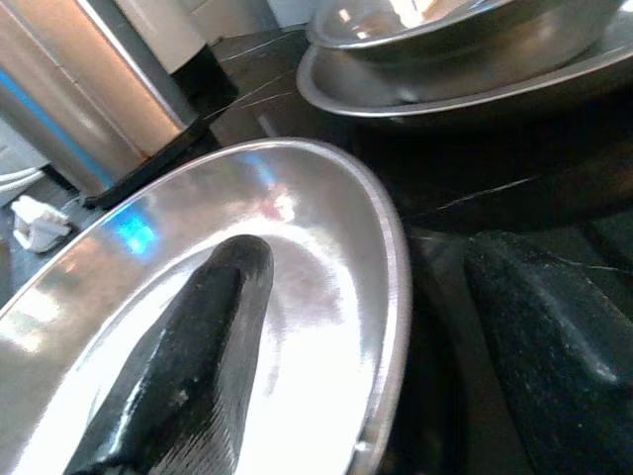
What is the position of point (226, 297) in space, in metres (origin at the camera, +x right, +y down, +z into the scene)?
(-0.015, 0.011, 0.068)

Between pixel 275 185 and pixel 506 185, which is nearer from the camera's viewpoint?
pixel 506 185

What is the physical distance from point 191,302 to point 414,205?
0.11m

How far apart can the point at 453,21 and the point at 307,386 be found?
12.9cm

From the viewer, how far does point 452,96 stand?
158 millimetres

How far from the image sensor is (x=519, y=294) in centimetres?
7.1

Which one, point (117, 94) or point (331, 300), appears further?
point (117, 94)

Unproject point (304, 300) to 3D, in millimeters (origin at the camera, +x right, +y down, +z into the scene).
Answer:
(-3, 25, 147)

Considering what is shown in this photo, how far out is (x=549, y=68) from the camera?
0.14m

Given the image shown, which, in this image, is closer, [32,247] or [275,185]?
[275,185]

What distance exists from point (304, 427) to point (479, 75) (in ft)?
0.45

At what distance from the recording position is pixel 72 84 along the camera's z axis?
0.861ft

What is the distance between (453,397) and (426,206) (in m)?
0.07

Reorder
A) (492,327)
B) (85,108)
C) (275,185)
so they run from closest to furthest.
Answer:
(492,327), (275,185), (85,108)

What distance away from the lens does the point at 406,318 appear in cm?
8.9

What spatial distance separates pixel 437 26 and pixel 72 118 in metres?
0.25

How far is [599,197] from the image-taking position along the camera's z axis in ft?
0.40

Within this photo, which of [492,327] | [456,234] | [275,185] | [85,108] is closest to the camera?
[492,327]

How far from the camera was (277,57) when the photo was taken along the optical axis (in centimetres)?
38.1

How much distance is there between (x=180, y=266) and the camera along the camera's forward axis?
0.20 metres

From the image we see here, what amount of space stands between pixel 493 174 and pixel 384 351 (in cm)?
9.2

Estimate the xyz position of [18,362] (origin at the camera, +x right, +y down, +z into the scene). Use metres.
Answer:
(-0.131, 0.058, 0.176)

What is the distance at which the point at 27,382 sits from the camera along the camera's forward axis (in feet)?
0.57
